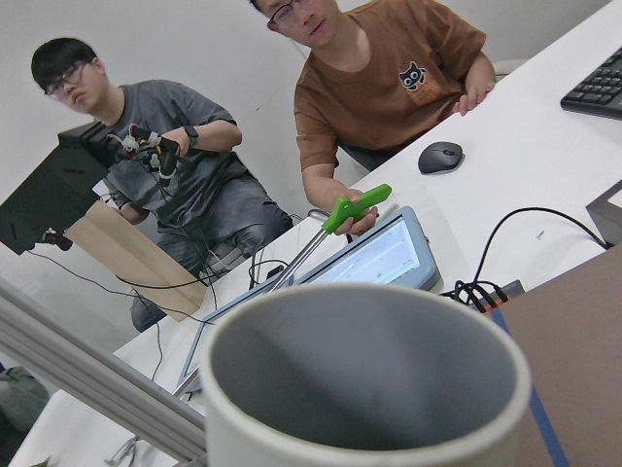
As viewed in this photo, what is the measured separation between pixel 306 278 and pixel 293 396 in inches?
30.13

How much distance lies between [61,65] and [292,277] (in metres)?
1.055

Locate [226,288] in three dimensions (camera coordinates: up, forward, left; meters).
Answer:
(-0.154, 1.224, 0.232)

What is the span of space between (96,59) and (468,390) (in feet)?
5.436

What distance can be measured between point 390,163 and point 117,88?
3.313 ft

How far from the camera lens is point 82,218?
1131mm

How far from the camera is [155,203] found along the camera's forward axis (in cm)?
156.6

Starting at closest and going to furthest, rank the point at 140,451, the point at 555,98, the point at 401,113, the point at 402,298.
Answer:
the point at 402,298, the point at 555,98, the point at 140,451, the point at 401,113

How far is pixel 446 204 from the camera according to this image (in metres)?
0.825

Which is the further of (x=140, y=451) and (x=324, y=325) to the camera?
(x=140, y=451)

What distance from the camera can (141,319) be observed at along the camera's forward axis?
1.501 m

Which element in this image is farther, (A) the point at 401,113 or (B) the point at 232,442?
(A) the point at 401,113

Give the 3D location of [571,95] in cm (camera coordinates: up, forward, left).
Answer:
(23.3, 76.6, -44.4)

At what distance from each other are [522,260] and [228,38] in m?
1.878

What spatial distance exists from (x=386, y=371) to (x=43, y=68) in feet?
5.304

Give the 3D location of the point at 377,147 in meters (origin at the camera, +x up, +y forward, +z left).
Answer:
(0.242, 1.283, -0.187)

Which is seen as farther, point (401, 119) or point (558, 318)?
point (401, 119)

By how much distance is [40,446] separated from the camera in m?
1.352

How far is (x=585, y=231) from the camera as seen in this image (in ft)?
1.893

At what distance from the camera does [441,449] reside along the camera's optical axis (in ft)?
0.292

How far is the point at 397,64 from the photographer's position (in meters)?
1.185

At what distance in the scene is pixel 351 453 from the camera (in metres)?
0.087

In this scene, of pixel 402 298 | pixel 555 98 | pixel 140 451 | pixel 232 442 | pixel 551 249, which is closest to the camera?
pixel 232 442
